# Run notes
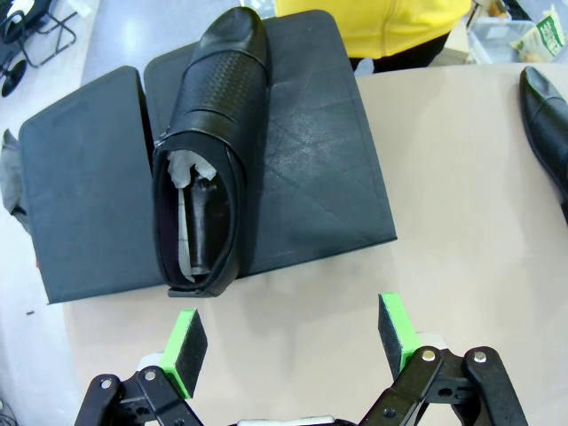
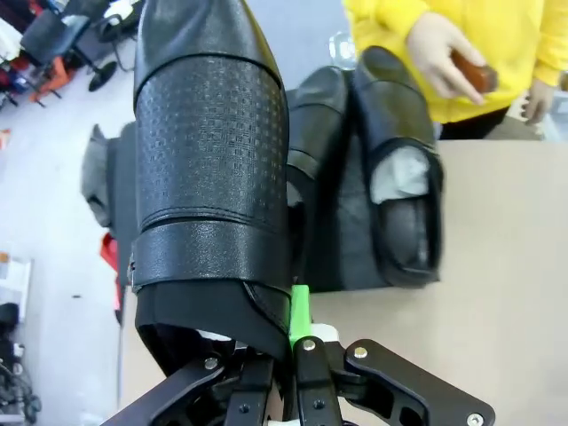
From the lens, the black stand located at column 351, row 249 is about 35.7 cm away.
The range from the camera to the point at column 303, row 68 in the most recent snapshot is 176.9 cm.
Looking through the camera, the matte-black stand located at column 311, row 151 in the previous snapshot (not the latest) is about 30.1 cm away.
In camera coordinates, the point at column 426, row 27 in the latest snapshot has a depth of 35.5 cm.
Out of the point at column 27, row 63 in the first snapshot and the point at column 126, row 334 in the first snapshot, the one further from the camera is the point at column 27, row 63 in the first snapshot.
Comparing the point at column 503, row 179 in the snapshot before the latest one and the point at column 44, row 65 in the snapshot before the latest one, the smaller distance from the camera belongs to the point at column 503, row 179 in the snapshot before the latest one.
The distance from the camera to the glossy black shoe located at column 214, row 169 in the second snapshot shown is 10.5 cm.
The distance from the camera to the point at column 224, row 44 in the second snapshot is 11.2 cm.
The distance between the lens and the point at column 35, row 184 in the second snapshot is 222.4 cm.
